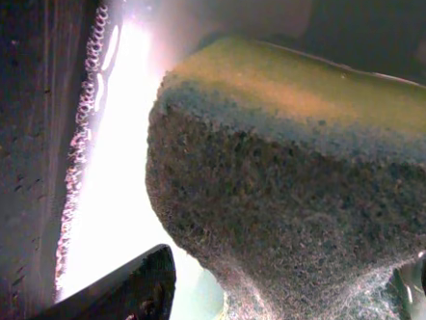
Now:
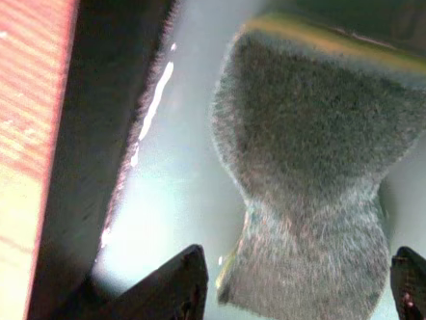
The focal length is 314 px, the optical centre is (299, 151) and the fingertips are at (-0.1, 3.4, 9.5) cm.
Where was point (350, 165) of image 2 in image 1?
[347, 270]
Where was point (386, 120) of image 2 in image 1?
[400, 214]
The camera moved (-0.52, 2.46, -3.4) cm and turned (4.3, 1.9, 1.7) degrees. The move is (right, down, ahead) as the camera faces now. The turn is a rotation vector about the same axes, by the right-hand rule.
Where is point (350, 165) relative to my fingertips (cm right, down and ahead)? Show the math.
Same point in image 1: (347, 270)
Lens distortion: small
Without the rotation = (347, 270) rotated by (-4.3, -1.9, -1.7) degrees = (342, 296)
Parallax in y = 296 − 165 = 131 px
Pixels from centre = 296 − 151 = 145 px
Depth = (focal length × move down − pixels from centre × move ahead) / parallax = (314 × 2.46 − 145 × (-3.4)) / 131 = (772.44 − (-493)) / 131 = 1265.44 / 131 = 9.7 cm
Right of the camera = (x − centre x) × depth / focal length = (350 − 299) × 9.7 / 314 = 1.6 cm
Down from the camera = (y − centre y) × depth / focal length = (165 − 151) × 9.7 / 314 = 0.4 cm
From the fingertips = (right, down, depth) − fingertips = (1.6, 0.4, 9.7) − (-0.1, 3.4, 9.5) = (1.7, -3.0, 0.2) cm
Is that point where the fingertips would close? no
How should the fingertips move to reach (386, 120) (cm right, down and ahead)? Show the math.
Same point in image 1: (400, 214)
Lens distortion: small
Without the rotation = (400, 214) rotated by (-4.3, -1.9, -1.7) degrees = (392, 235)
Parallax in y = 235 − 120 = 115 px
Pixels from centre = 235 − 151 = 84 px
Depth = (focal length × move down − pixels from centre × move ahead) / parallax = (314 × 2.46 − 84 × (-3.4)) / 115 = (772.44 − (-285.6)) / 115 = 1058.04 / 115 = 9.2 cm
Right of the camera = (x − centre x) × depth / focal length = (386 − 299) × 9.2 / 314 = 2.5 cm
Down from the camera = (y − centre y) × depth / focal length = (120 − 151) × 9.2 / 314 = -0.9 cm
From the fingertips = (right, down, depth) − fingertips = (2.5, -0.9, 9.2) − (-0.1, 3.4, 9.5) = (2.6, -4.3, -0.3) cm
Is that point where the fingertips would close? no
